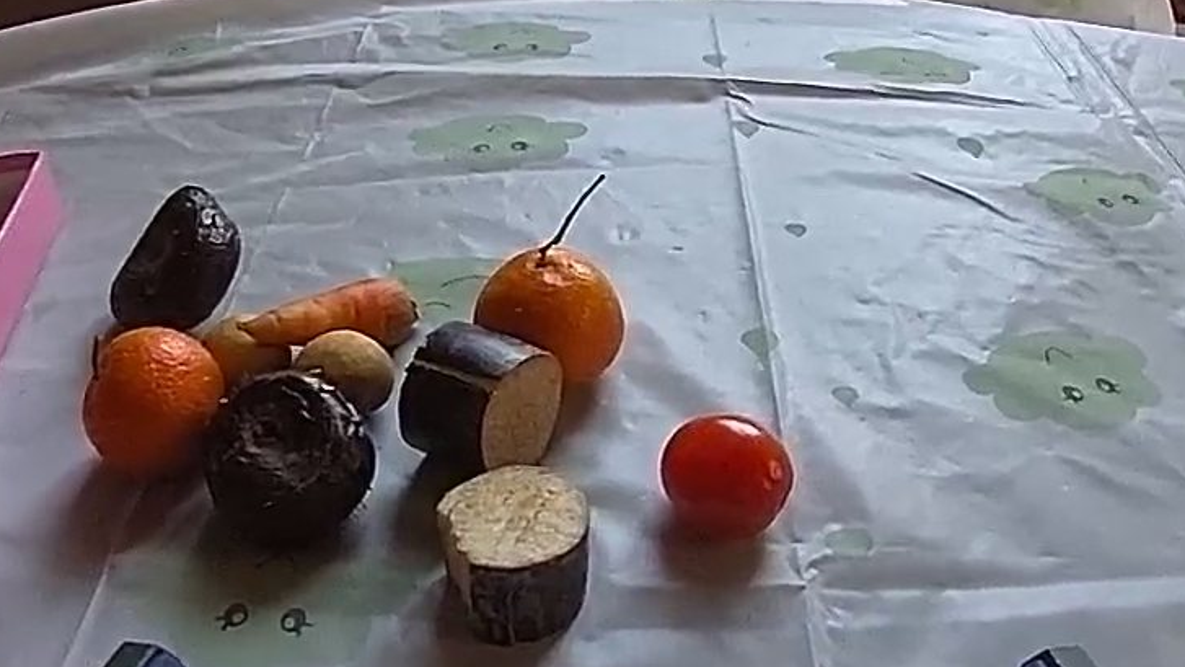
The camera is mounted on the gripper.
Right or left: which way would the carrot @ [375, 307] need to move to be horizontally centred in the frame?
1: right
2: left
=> 1
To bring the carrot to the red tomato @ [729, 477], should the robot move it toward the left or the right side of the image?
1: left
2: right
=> 2
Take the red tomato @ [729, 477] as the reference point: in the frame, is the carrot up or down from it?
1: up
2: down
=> 1
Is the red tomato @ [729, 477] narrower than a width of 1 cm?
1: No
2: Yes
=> 1
